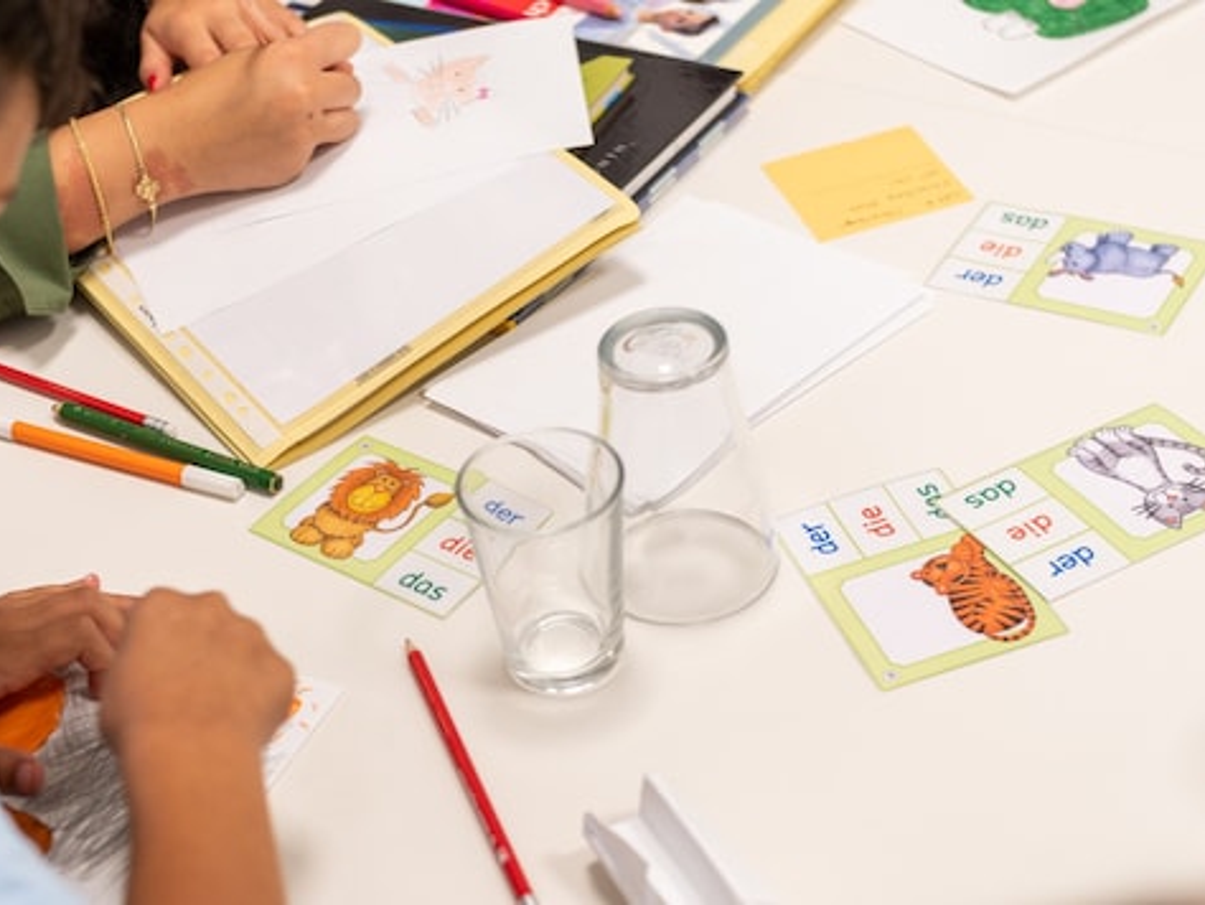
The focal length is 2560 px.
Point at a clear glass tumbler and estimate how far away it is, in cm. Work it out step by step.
Pixel: (685, 469)
Opposite edges: (654, 308), (710, 619)
Size in pixels = √((710 − 654)² + (619 − 308)²) = 316 px
Real size ≈ 12.4 cm
Distance = focal length × real size ÷ size in pixels = 2560 × 12.4 ÷ 316 = 100.5 cm
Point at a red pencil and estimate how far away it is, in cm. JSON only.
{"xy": [47, 387], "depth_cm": 114.2}
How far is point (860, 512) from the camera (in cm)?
101.6
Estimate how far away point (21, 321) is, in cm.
119.3
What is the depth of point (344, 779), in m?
0.944
